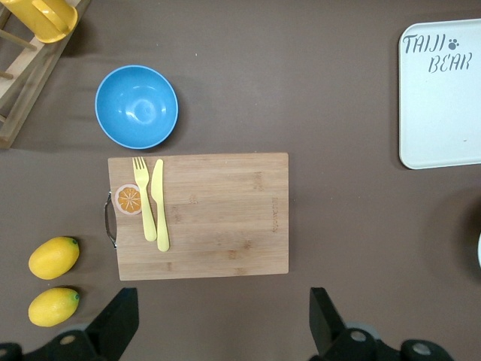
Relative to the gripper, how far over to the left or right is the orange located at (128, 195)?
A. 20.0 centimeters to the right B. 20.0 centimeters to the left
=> B
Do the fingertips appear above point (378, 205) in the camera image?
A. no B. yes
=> A
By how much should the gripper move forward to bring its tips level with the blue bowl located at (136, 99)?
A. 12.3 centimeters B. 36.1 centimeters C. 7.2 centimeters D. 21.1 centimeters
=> B
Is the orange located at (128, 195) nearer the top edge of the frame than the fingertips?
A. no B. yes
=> B
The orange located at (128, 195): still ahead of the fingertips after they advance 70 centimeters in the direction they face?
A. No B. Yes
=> A
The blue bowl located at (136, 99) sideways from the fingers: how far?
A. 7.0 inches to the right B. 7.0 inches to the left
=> B
